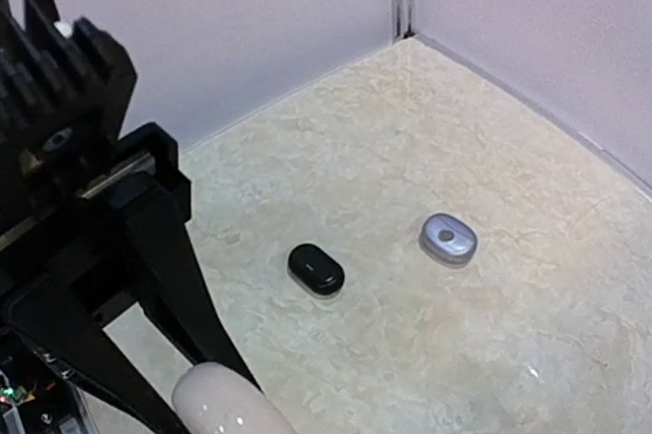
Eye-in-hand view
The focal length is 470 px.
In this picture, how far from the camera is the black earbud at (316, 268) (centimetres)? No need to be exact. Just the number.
48
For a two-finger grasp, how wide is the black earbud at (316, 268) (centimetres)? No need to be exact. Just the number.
4
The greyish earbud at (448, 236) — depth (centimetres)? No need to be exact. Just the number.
46
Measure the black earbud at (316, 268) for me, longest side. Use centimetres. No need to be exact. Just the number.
7
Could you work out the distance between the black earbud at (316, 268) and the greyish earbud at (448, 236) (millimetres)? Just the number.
143
